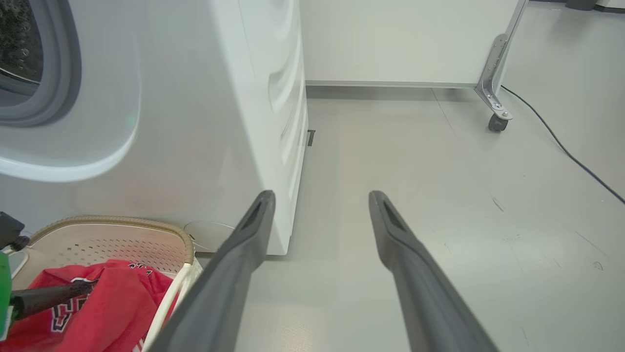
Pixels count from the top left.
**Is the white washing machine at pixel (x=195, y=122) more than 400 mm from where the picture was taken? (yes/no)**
no

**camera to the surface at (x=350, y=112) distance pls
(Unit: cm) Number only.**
84.9

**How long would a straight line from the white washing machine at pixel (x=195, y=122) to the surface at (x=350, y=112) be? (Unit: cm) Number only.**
69.9

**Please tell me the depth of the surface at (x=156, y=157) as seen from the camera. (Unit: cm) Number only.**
27.2

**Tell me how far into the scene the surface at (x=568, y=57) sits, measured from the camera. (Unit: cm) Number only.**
111.7

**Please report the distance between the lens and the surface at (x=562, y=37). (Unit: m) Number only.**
1.350

